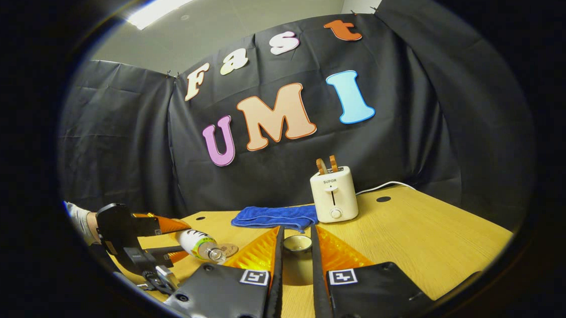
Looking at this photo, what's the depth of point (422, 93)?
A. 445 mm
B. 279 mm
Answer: A.
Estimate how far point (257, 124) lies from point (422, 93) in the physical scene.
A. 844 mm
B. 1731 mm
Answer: A.
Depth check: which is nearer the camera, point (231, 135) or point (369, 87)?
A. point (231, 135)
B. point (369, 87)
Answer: B.
